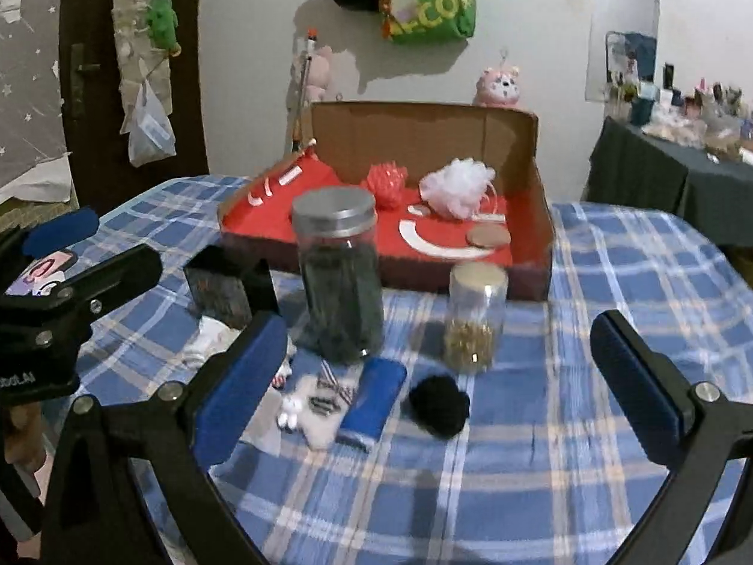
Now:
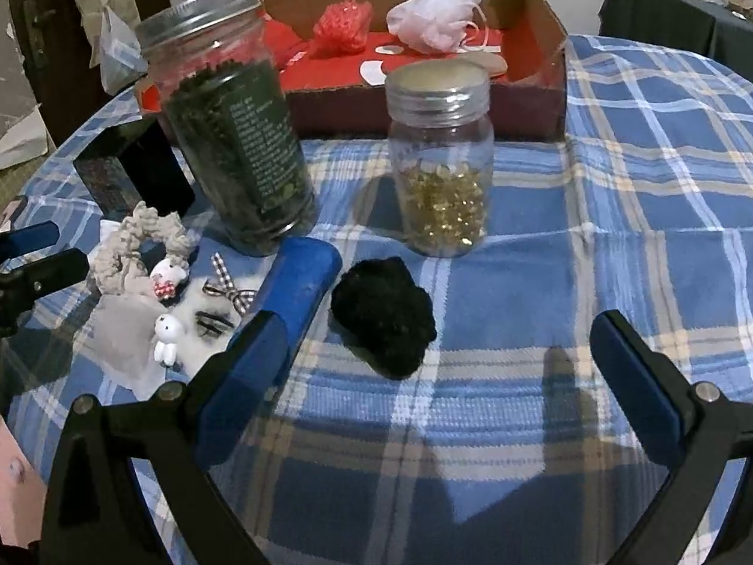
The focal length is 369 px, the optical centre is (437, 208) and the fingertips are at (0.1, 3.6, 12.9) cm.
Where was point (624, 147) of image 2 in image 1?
[589, 304]
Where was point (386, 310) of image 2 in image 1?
[449, 404]
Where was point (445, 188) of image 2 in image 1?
[473, 335]
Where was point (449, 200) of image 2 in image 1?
[476, 343]
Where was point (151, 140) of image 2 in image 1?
[259, 268]
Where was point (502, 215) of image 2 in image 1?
[505, 351]
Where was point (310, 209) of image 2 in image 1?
[381, 339]
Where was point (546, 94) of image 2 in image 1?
[538, 274]
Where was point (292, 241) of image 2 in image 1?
[374, 361]
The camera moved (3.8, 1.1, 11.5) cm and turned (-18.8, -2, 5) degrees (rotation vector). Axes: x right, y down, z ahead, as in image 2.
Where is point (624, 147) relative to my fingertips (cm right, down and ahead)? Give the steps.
Match in image 1: (589, 304)
Lens distortion: too large to triangulate
Depth by eye ≈ 22.3 cm
Right of the camera ≈ 12.6 cm
Down from the camera ≈ -4.1 cm
From the fingertips = (right, down, depth) − fingertips = (12.6, -4.1, 22.3) − (0.1, 3.6, 12.9) = (12.5, -7.7, 9.4) cm
Between the fingers? no
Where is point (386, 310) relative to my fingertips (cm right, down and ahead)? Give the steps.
Match in image 1: (449, 404)
Lens distortion: large, but it mostly cancels out here
Corrected for the turn = (449, 404) rotated by (18.8, 2, -5) degrees = (470, 266)
Parallax in x = 470 − 386 = 84 px
Pixels from centre = 470 − 437 = 33 px
Depth = (focal length × move right − pixels from centre × move ahead) ÷ parallax = (369 × 3.8 − 33 × 11.5) ÷ 84 = (1402.2 − 379.5) ÷ 84 = 1022.7 ÷ 84 = 12.2 cm
Right of the camera ≈ -1.7 cm
Down from the camera ≈ 3.5 cm
From the fingertips = (right, down, depth) − fingertips = (-1.7, 3.5, 12.2) − (0.1, 3.6, 12.9) = (-1.8, -0.1, -0.7) cm
Between the fingers? yes
